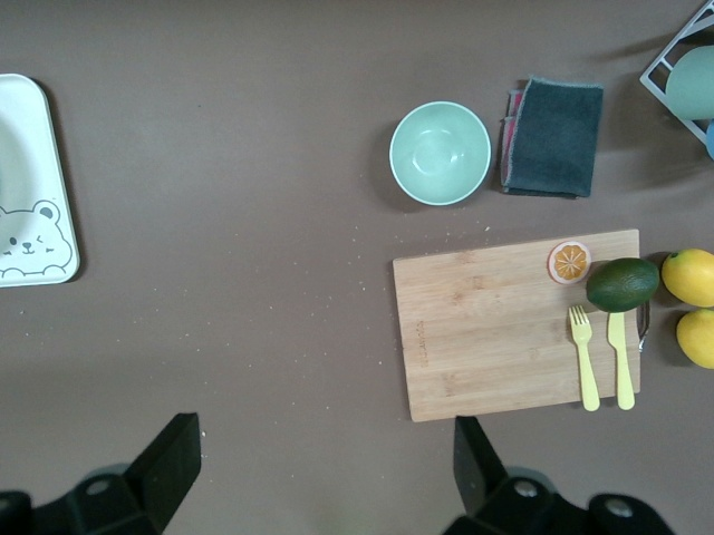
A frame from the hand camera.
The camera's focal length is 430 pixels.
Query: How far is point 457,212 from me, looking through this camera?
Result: 58 cm
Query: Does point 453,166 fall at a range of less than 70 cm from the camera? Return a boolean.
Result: true
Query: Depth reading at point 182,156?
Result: 56 cm
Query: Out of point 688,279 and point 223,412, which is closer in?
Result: point 688,279
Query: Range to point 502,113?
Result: 55 cm
